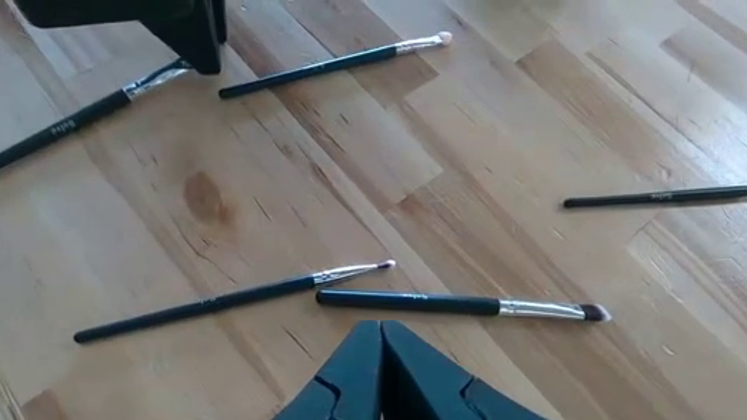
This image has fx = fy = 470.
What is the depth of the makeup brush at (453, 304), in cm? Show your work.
Physical size ≈ 13.7 cm
Opposite edges: (316, 295), (609, 315)
Apparent size = √((609 - 316)² + (315 - 295)²) = 294 px
Distance = focal length × physical size / apparent size = 470 × 13.7 / 294 = 21.9 cm
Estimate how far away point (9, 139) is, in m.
0.23
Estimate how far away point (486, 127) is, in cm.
25.7
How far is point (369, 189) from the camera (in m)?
0.24
